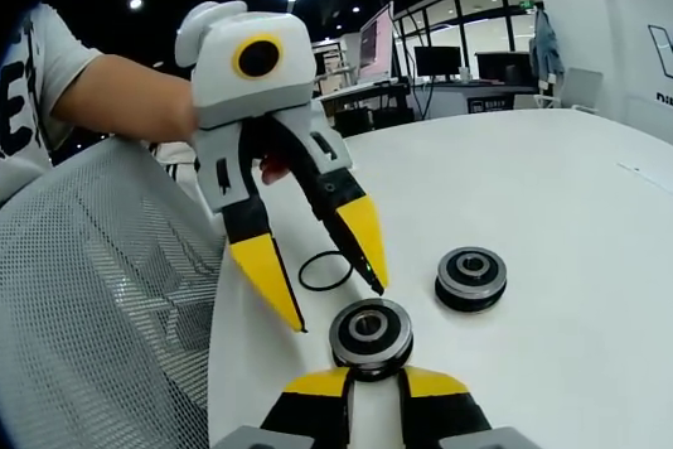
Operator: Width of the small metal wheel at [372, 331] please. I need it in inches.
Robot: about 1.6 inches
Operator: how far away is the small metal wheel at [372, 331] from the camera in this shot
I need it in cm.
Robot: about 12.7 centimetres
